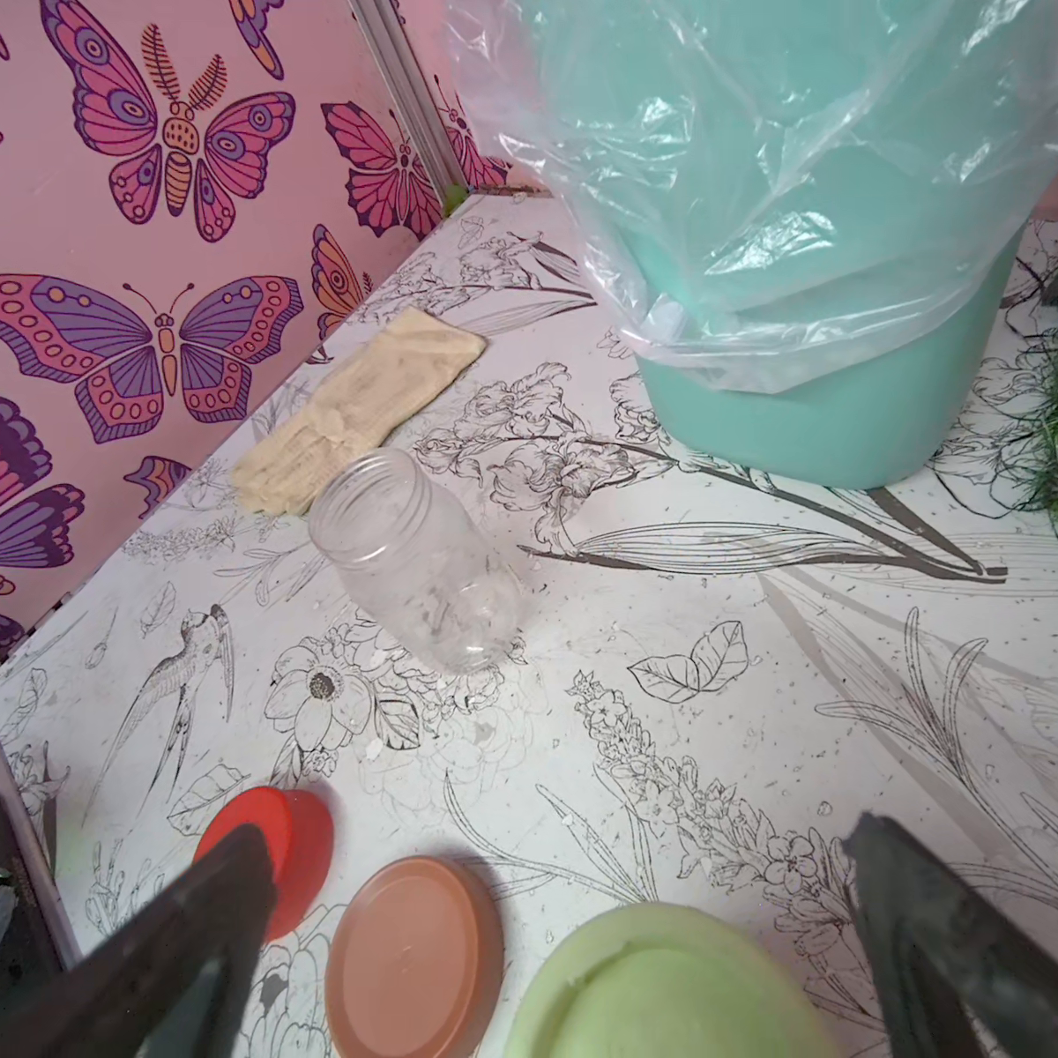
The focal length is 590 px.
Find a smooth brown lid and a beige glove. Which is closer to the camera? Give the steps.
Smooth brown lid: at (418, 942), depth ≈ 27.5 cm
Beige glove: at (418, 354), depth ≈ 57.7 cm
Depths: 27.5 < 57.7
Closer to the camera: smooth brown lid
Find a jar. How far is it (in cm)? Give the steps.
Location: (429, 578)
Edge pixels: (343, 470), (493, 663)
Apparent size = √((493 − 343)² + (663 − 470)²) = 244 px
Physical size ≈ 13.5 cm
Distance = focal length × physical size ÷ apparent size = 590 × 13.5 ÷ 244 = 32.6 cm
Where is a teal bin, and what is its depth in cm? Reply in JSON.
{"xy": [859, 428], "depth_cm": 30.3}
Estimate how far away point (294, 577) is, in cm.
47.0
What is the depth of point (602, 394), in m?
0.470
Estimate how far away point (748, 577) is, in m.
0.342
